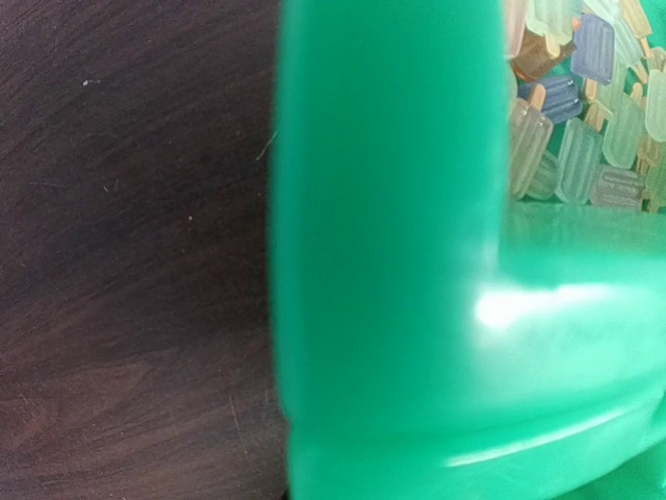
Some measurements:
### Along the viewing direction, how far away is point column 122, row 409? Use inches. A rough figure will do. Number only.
6

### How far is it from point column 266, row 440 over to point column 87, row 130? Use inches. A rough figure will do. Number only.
7

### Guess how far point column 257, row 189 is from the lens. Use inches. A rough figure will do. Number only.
5

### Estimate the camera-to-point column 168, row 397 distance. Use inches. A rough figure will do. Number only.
6

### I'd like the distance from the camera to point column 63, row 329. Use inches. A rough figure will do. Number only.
5

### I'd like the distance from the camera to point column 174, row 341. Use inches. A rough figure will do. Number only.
6

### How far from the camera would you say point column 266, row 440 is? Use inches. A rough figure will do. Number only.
6

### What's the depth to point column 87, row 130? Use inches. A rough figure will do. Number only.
5

